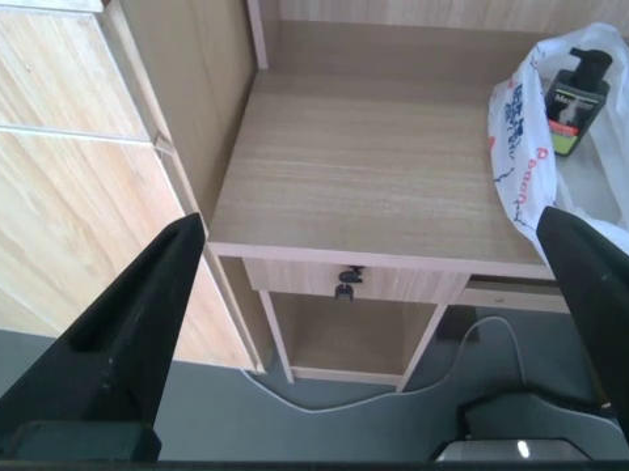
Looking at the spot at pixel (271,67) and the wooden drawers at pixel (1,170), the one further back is the spot at pixel (271,67).
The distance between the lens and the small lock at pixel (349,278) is 21 inches.
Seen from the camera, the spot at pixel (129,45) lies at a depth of 14 inches.
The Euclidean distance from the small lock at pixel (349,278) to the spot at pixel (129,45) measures 13 inches.
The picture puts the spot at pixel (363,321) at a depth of 42 inches.
